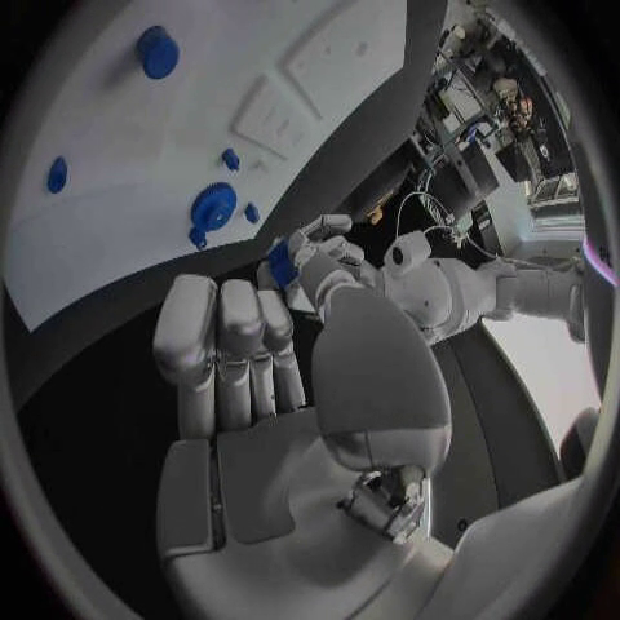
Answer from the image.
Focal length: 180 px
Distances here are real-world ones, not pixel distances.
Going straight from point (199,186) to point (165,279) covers fifteen centimetres.
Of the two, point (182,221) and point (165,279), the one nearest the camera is point (182,221).
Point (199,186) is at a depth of fifteen centimetres.
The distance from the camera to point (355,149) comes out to thirty-two centimetres.
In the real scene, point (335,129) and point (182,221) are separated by twenty-five centimetres, point to point.
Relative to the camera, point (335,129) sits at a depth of twenty-two centimetres.
